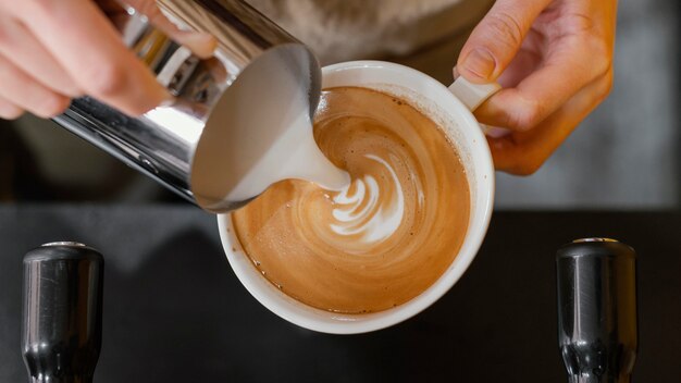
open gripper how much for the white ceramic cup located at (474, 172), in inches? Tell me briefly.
4.4 inches wide.
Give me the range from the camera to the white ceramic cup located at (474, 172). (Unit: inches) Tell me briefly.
Roughly 18.0 inches.
